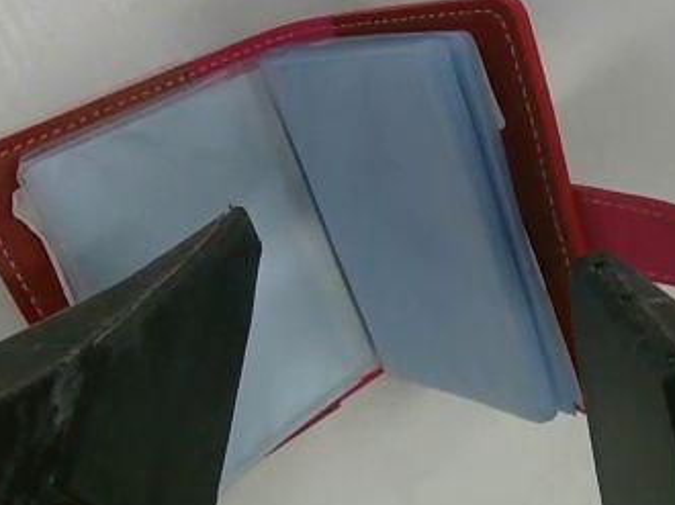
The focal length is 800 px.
What's the camera depth reading for pixel (391, 95)? 6.2 inches
Pixel (459, 375) nearer to the lens than pixel (524, 450)? Yes
How much distance separates the camera from pixel (633, 369)? 4.0 inches
Pixel (363, 454) — depth? 9.6 inches
Range to pixel (250, 281)? 6.3 inches
Depth of pixel (604, 115) from the viewer? 10.1 inches
